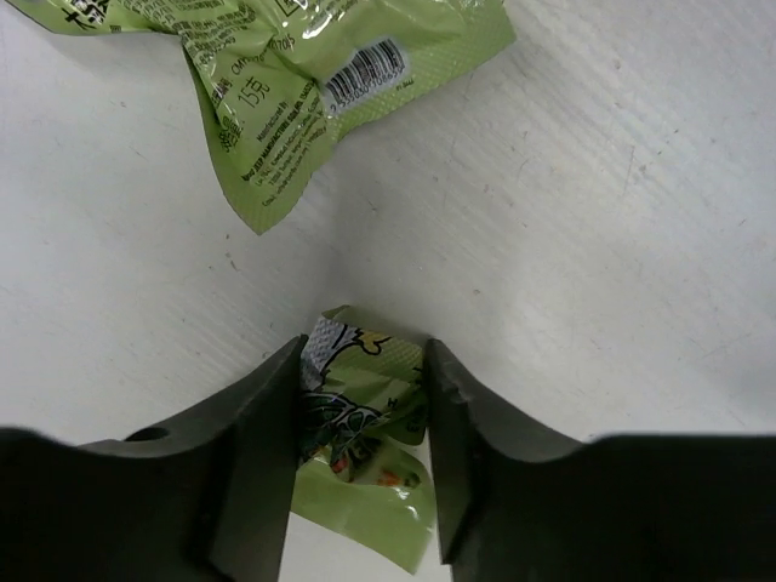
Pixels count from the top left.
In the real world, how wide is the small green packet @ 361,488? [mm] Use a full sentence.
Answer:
Width-wise, the small green packet @ 361,488 comes in at 33 mm.
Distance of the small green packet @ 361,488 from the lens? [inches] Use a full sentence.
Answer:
The camera is separated from the small green packet @ 361,488 by 5 in.
